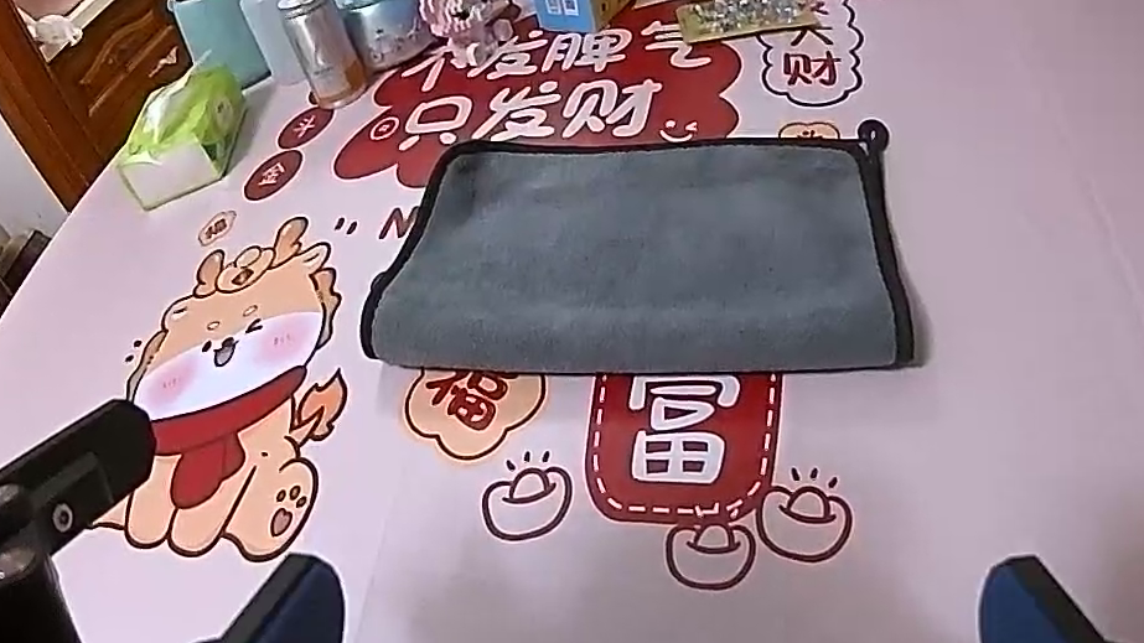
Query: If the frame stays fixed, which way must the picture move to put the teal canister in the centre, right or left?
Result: right
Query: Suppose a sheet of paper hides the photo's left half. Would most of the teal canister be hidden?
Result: yes
